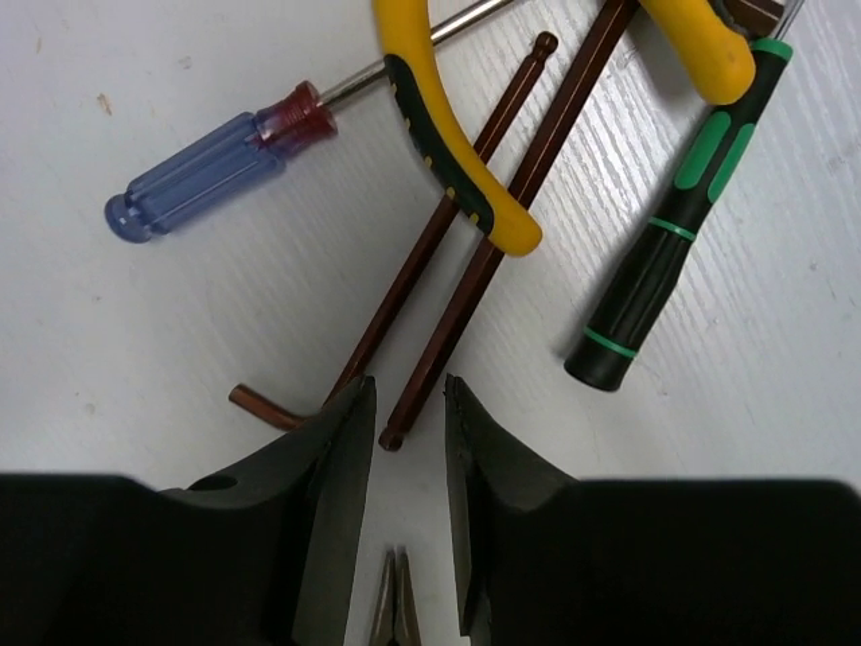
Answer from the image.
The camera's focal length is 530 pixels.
Prompt: In image coordinates where x increases rightward, what sign, positive or negative, does the horizontal displacement from the blue-handled screwdriver located at x=246, y=151 to the green-and-black screwdriver located at x=643, y=281 have? Answer in JSON.
Response: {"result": "positive"}

Prompt: If the blue-handled screwdriver located at x=246, y=151 were slid sideways to the farther side edge of the photo, which edge would it reach, left or right? Answer in JSON.
Response: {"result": "right"}

Prompt: With a dark bar growing down from the image's top, would the blue-handled screwdriver located at x=246, y=151 stay uncovered longer than the green-and-black screwdriver located at x=643, y=281? Answer in JSON.
Response: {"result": "no"}

Prompt: Would lifting the green-and-black screwdriver located at x=643, y=281 straight up in the picture leave it on the left side of the image? Answer in JSON.
Response: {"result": "no"}

